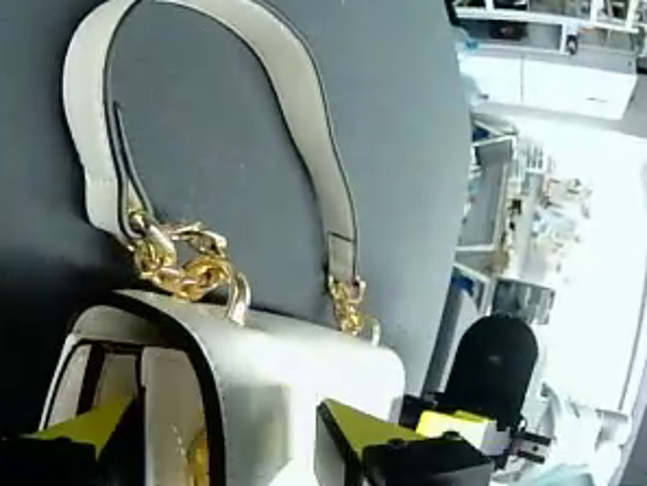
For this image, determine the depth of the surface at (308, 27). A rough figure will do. 0.2 m
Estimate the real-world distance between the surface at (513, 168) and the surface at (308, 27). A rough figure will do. 5.3 m
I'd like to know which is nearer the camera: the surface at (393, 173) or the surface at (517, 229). the surface at (393, 173)
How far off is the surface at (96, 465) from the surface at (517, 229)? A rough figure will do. 5.6 m
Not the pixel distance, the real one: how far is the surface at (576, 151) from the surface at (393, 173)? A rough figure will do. 5.7 m
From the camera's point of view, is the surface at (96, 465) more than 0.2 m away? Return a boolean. false
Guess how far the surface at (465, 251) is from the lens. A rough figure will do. 5.0 m
